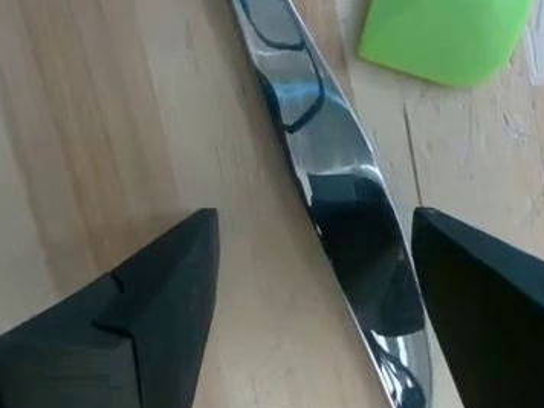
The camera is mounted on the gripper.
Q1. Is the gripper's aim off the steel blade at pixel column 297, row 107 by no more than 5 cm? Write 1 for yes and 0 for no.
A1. 1

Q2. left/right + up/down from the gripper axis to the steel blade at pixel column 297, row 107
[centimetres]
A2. left 0.7 cm; up 2.7 cm

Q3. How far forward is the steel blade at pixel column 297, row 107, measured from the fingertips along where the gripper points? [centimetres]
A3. 0.8 cm

